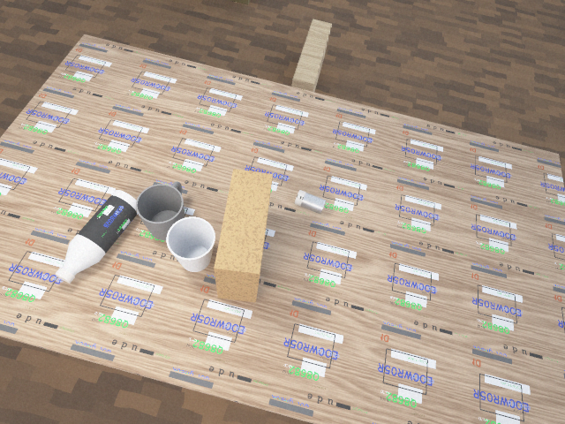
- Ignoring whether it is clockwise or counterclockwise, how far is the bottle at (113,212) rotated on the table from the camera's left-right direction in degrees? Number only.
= 64
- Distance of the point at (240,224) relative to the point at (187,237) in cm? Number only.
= 15.7
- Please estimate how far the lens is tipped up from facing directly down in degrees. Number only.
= 30
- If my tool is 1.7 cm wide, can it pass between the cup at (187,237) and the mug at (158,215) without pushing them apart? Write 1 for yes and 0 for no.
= 0
